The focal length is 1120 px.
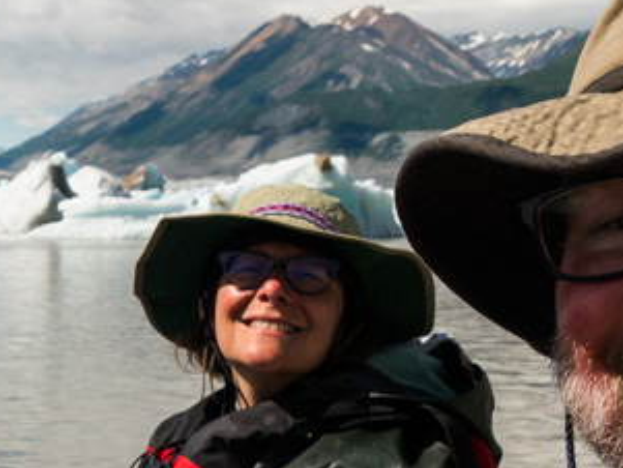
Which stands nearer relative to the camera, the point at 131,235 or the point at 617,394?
the point at 617,394

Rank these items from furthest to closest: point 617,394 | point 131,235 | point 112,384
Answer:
point 131,235
point 112,384
point 617,394

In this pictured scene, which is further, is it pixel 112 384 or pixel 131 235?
pixel 131 235

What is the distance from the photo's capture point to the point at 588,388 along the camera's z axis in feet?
4.04

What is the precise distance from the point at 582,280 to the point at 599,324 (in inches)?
1.9

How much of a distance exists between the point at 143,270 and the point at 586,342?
1489 mm

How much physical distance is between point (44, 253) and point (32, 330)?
64.7 feet

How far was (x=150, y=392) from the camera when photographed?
33.0 ft

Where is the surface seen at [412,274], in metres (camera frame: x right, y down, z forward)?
(0.21, 0.09, 2.35)

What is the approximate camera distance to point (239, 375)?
7.50 feet

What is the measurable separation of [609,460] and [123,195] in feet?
159

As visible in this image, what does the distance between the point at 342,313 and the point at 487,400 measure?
396 millimetres

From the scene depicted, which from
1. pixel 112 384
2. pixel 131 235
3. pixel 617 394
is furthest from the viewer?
pixel 131 235

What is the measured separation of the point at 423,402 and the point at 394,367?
212 mm

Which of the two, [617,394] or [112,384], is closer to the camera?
[617,394]

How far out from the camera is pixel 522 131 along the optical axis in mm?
1221

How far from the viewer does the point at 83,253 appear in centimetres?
3412

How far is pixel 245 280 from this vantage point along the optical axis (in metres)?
2.28

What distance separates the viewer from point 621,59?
123 cm

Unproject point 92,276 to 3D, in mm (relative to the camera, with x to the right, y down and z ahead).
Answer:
(-4977, 969, 24912)

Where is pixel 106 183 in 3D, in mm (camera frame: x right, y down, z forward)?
(-9207, -2245, 49610)

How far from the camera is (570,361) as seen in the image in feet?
4.26

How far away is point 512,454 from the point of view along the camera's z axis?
24.8ft
